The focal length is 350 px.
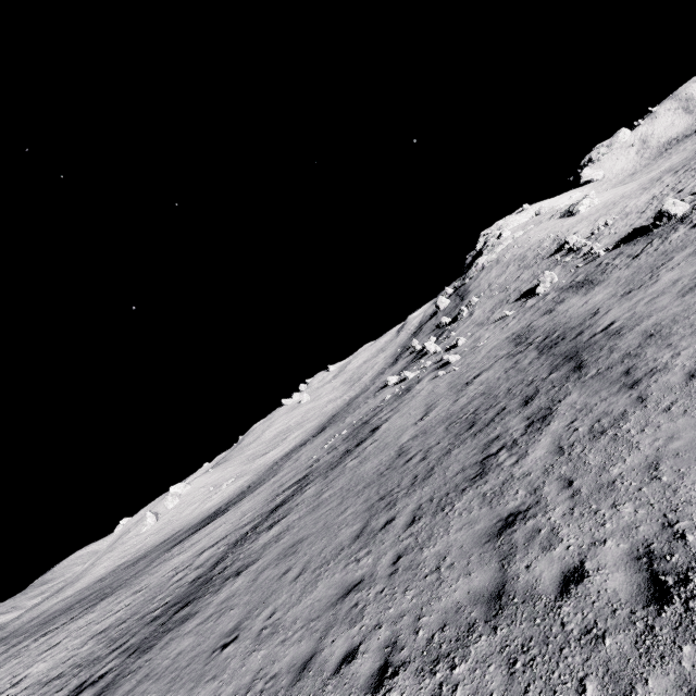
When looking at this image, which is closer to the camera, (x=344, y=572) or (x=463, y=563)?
(x=463, y=563)

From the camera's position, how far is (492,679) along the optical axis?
4391 millimetres

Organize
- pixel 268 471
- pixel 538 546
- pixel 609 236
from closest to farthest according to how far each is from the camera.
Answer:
1. pixel 538 546
2. pixel 609 236
3. pixel 268 471

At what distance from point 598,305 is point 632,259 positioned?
8.26 metres

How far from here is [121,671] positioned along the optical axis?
1223 centimetres

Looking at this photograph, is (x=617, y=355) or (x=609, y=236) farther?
(x=609, y=236)

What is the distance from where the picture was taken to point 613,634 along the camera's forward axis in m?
4.01

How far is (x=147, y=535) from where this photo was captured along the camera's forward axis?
55094mm

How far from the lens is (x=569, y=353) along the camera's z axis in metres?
13.8

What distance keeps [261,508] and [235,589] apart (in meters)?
11.4

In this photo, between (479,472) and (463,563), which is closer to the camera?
(463,563)

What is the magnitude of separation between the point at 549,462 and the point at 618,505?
2.26 meters

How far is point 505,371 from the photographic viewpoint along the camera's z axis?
57.0ft

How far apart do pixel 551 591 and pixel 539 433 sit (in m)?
5.14

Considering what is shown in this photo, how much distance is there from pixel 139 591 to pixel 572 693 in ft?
89.4

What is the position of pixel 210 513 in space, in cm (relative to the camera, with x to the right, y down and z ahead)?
(-1783, 2149, 4509)

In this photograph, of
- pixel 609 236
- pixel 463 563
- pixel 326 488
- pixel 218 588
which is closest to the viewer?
pixel 463 563

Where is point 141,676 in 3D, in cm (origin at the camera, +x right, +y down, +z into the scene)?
(-642, 1024, 1084)

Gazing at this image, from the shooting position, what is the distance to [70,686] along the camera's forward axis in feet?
45.4

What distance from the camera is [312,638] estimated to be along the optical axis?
7363mm

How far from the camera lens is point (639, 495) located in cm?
557

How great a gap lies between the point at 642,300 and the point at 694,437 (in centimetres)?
1082

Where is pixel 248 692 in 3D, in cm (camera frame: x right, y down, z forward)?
(-202, 699, 707)
